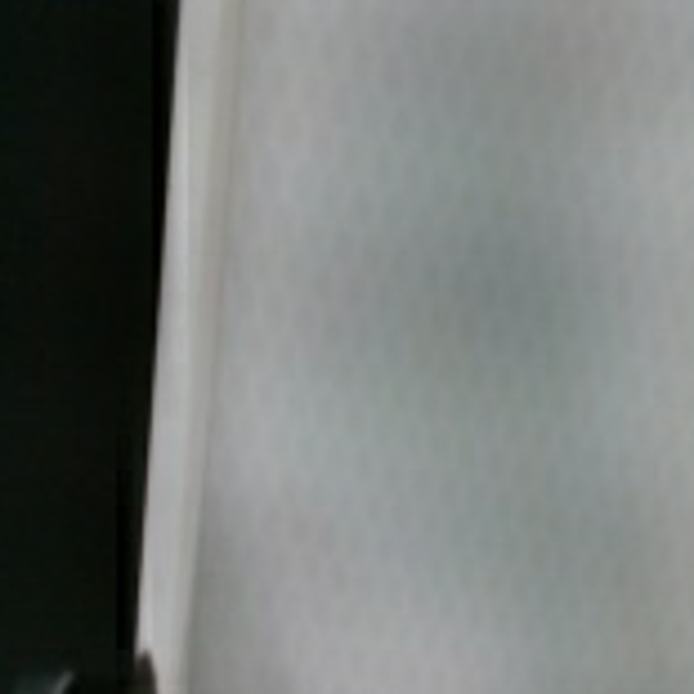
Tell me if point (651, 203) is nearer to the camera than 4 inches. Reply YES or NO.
NO.

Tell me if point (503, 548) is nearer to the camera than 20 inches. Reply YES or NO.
YES.

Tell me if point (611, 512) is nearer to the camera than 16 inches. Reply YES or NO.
YES.

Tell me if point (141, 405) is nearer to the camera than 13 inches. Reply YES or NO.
YES.

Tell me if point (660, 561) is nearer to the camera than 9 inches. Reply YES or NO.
YES.

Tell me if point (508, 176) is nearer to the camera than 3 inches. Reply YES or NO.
NO.

